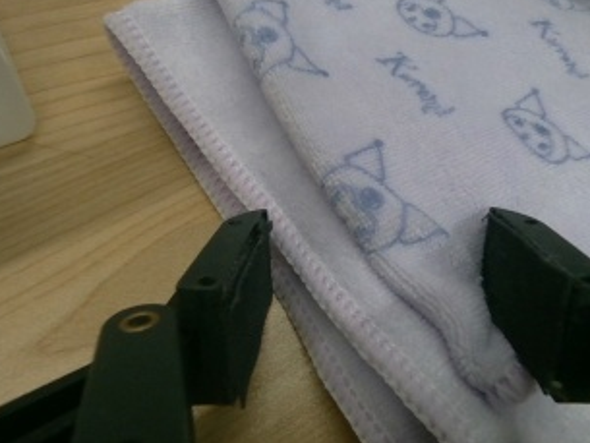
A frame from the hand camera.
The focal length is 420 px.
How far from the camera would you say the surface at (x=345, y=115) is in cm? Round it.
9 cm
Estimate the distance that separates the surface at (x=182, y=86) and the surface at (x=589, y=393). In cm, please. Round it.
10 cm
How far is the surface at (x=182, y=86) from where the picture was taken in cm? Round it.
10 cm
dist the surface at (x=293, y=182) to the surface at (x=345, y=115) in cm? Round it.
2 cm
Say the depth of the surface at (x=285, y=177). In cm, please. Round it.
9 cm
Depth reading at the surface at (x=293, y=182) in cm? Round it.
9 cm
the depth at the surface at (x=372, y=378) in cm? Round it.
8 cm
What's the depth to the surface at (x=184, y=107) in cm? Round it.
10 cm
